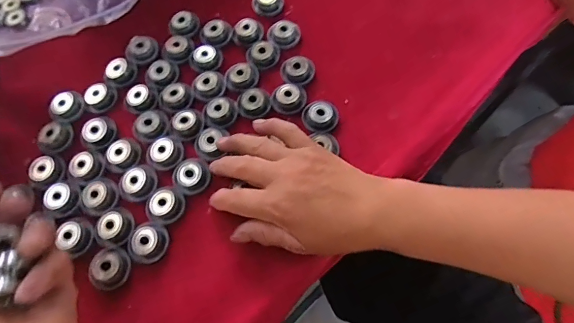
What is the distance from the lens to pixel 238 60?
0.42 meters

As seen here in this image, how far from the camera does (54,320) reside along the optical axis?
233 millimetres

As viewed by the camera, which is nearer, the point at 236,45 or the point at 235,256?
the point at 235,256

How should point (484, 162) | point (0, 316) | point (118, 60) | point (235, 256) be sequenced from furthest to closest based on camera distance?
point (484, 162), point (118, 60), point (235, 256), point (0, 316)

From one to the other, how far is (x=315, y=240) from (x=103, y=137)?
231mm

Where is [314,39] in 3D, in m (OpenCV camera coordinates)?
(0.030, -0.130, 0.424)

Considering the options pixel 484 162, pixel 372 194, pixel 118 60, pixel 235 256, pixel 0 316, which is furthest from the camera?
pixel 484 162

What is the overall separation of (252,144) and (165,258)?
4.74 inches

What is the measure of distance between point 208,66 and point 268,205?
0.603 feet

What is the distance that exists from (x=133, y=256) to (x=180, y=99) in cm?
15.5

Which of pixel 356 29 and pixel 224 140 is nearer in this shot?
pixel 224 140

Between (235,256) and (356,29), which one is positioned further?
(356,29)

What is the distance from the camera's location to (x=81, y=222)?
344 mm

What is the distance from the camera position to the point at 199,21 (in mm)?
437

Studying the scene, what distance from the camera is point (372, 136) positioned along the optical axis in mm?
366

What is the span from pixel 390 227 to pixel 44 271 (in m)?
0.23

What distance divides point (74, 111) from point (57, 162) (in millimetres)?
56

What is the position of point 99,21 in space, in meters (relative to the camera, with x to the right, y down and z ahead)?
(-0.213, -0.159, 0.449)

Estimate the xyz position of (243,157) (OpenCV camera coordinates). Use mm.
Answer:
(-36, -4, 326)

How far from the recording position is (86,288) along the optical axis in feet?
1.07

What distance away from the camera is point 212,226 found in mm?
341

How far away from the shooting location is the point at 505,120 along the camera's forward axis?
1.13 meters

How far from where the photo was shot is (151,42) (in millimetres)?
422
